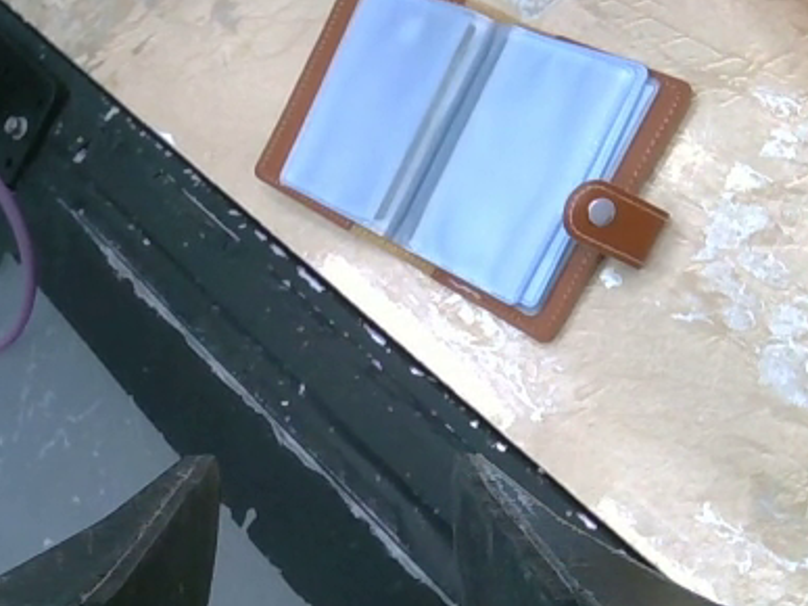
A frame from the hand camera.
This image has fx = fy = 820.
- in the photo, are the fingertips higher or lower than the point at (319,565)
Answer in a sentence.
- In the photo, the fingertips appear higher than the point at (319,565).
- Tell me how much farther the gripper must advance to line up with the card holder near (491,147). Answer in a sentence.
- The remaining forward travel before the fingers are even with the card holder near (491,147) is 186 mm.
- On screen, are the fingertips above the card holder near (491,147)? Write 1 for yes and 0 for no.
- 0.
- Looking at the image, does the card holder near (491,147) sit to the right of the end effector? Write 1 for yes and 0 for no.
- 1
